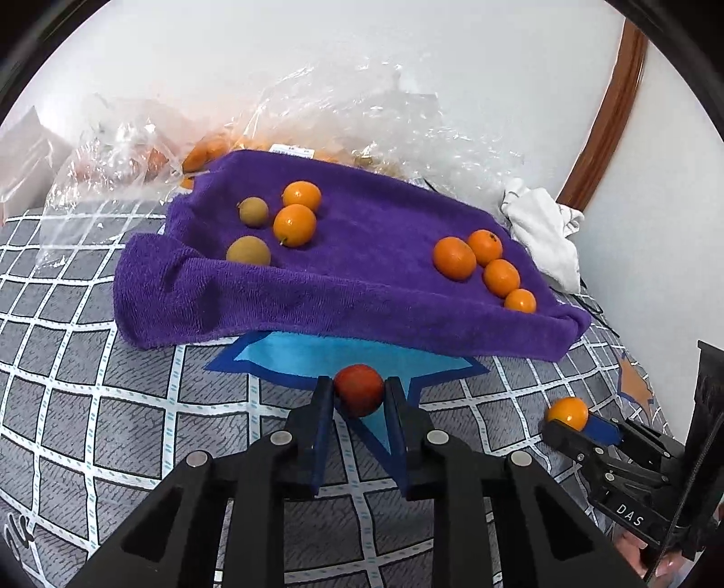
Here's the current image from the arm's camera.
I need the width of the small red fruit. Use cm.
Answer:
2.0 centimetres
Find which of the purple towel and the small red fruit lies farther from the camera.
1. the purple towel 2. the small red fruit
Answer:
1. the purple towel
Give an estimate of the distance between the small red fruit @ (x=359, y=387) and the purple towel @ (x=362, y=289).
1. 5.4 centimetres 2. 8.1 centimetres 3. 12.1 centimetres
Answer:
1. 5.4 centimetres
